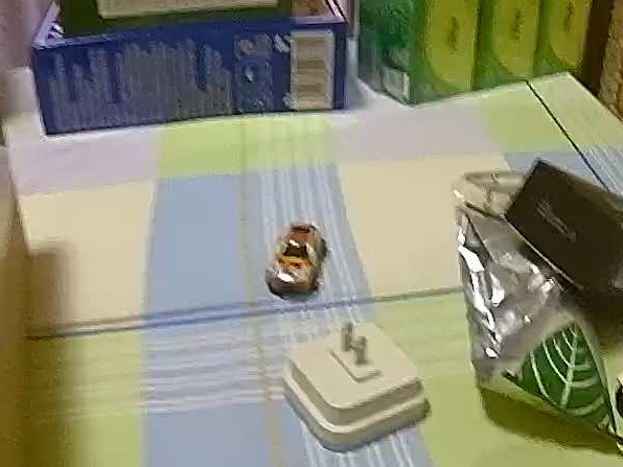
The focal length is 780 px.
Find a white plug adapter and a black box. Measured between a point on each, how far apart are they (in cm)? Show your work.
White plug adapter: at (354, 388), depth ≈ 39.9 cm
Black box: at (610, 244), depth ≈ 41.5 cm
Gap in the image plane ≈ 16.0 cm
Depth gap = 41.5 - 39.9 = 1.6 cm
Distance = √(gap in the image plane² + depth gap²) = √(16.0² + 1.6²) = 16.1 cm
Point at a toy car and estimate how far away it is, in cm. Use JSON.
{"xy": [297, 257], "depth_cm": 50.3}
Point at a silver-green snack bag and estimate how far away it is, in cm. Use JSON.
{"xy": [532, 344], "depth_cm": 41.4}
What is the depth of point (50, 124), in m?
0.64
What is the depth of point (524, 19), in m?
0.73
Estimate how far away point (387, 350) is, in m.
0.42
